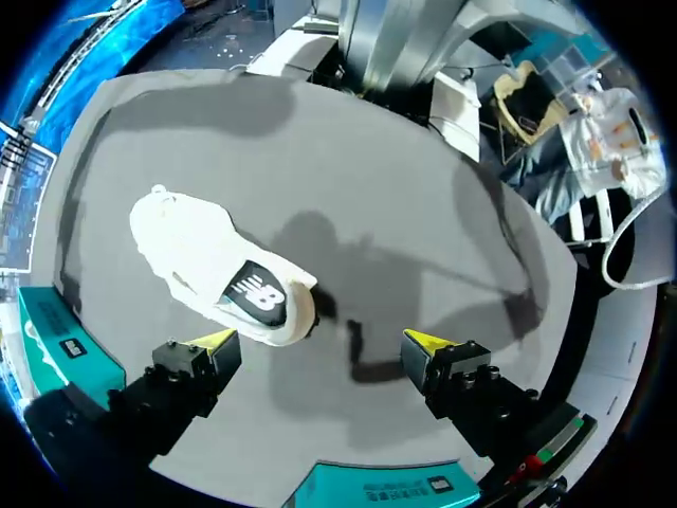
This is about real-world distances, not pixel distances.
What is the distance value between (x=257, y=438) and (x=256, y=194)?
1.275 ft

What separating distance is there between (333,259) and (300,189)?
10.4 centimetres

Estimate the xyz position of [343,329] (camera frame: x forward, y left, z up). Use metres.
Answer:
(0.290, -0.016, -0.102)

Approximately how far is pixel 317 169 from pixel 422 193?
16.0 cm

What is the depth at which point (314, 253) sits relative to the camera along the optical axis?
291 mm

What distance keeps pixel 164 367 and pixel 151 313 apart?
30.1cm

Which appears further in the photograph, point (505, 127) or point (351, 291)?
point (505, 127)

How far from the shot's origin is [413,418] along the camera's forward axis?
293 mm

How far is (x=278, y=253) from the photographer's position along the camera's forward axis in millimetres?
285

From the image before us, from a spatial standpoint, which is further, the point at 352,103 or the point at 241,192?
the point at 352,103

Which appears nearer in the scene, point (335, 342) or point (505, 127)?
point (335, 342)

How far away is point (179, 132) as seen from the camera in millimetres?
273

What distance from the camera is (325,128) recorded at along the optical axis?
301mm

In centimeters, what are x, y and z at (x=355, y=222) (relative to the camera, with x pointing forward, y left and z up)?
(29.9, -3.3, 4.1)

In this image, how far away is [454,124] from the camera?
58.5 cm

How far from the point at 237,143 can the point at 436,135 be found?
12.96 inches

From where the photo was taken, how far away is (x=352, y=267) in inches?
11.63

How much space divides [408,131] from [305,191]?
0.666ft

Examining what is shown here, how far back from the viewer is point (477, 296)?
0.317m

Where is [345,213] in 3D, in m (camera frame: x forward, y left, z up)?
(0.298, -0.018, 0.054)

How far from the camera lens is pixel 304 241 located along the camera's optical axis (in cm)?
29.0
